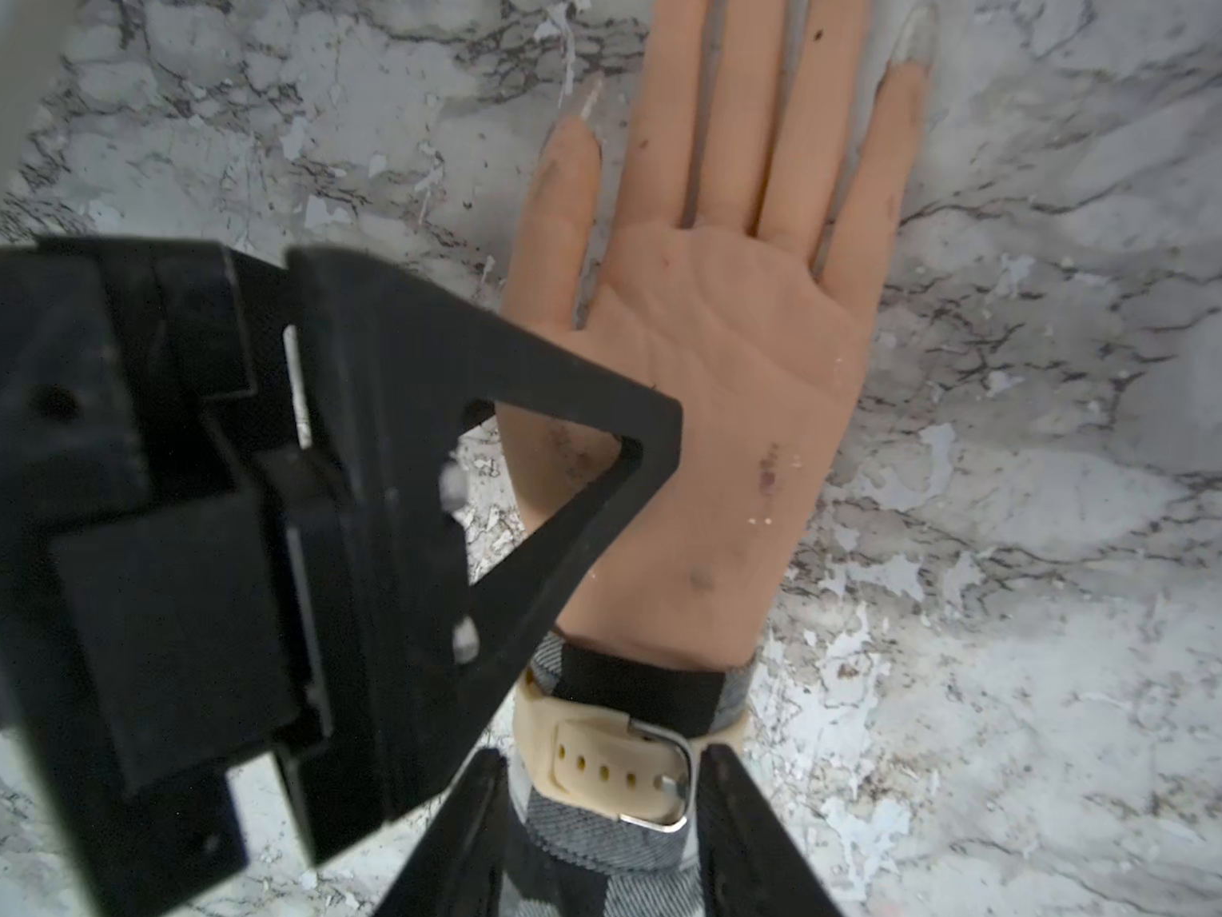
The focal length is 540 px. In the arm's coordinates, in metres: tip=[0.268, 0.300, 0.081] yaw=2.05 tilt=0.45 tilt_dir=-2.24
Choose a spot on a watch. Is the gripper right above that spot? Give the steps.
Watch: at (563, 752)
Spot straight below the gripper: (635, 637)
Error right in the picture ≈ -0.010 m
Error up in the picture ≈ -0.006 m
Picture right, in the arm's axes = (cos(yaw), sin(yaw)) = (cos(2.05), sin(2.05)) = (-0.461, 0.887)
Picture up, in the arm's axes = (-sin(yaw), cos(yaw)) = (-0.887, -0.461)
Move = error right × picture right + error up × picture up = -0.010 × (-0.461, 0.887) + (-0.006) × (-0.887, -0.461) = (0.010, -0.006) m
New position = tip + move = (0.268, 0.300) + (0.010, -0.006) = (0.278, 0.294) m
Length of the move = √(0.010² + (-0.006)²) = 0.012 m
Lined up (within 0.02 m)? 0.012 < 0.02, so yes
